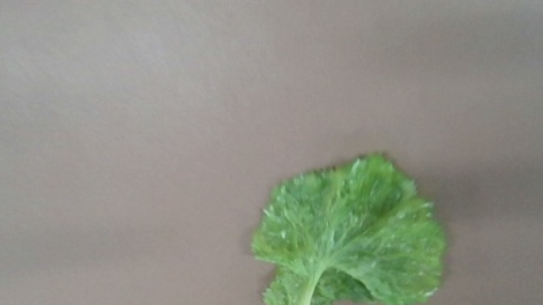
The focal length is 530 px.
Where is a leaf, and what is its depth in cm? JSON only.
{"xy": [349, 246], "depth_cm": 36.5}
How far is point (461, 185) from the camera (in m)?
0.360
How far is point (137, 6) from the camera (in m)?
0.344
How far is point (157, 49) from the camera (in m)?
0.352
